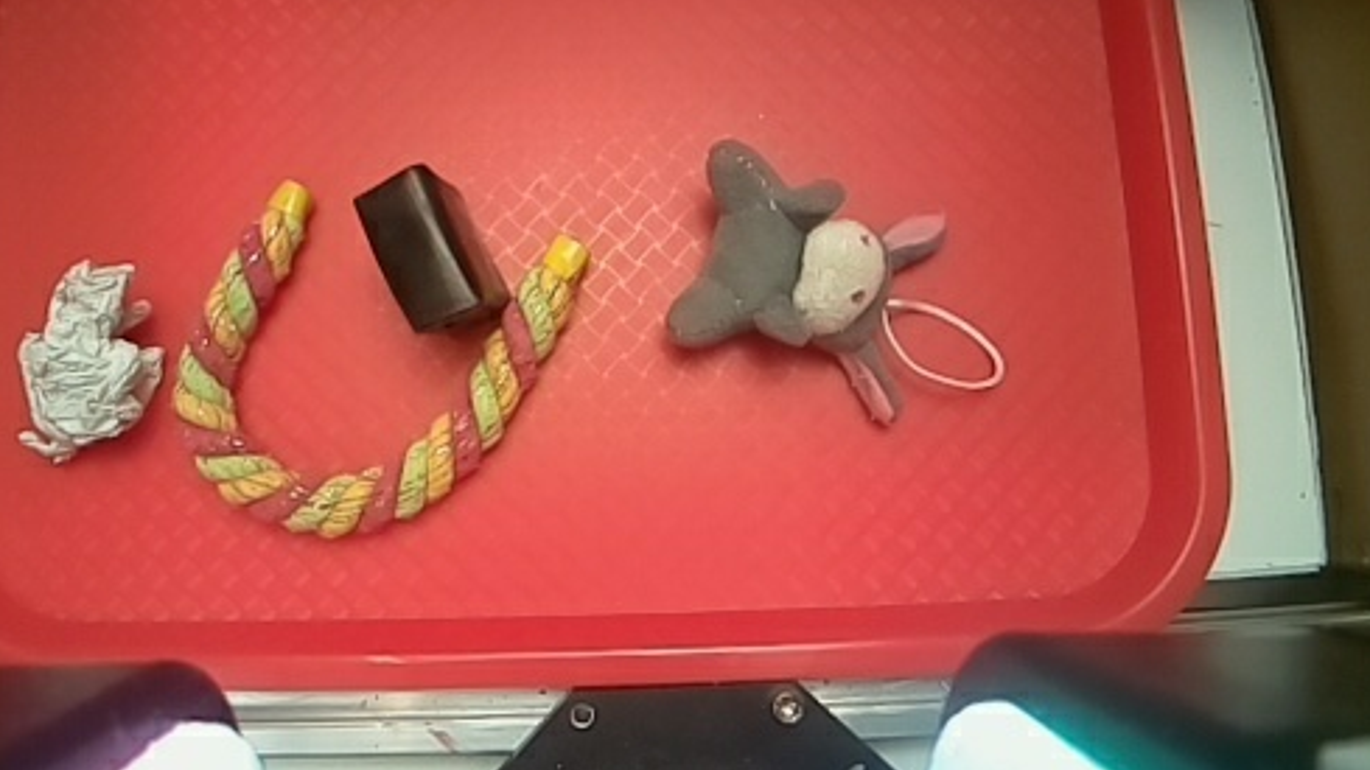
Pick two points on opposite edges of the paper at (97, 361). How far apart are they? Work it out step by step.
Actual size ≈ 4.4 cm
Endpoints: (21, 364), (163, 359)
Size in pixels = √((163 − 21)² + (364 − 359)²) = 142 px
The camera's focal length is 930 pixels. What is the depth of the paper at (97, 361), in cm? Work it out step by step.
Distance from the camera = focal length × actual size ÷ size in pixels = 930 × 4.4 ÷ 142 = 28.8 cm
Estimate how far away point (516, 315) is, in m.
0.291
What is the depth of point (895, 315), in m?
0.296
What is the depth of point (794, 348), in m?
0.296
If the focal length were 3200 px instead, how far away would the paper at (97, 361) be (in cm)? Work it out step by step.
Distance from the camera = focal length × actual size ÷ size in pixels = 3200 × 4.4 ÷ 142 = 99.2 cm
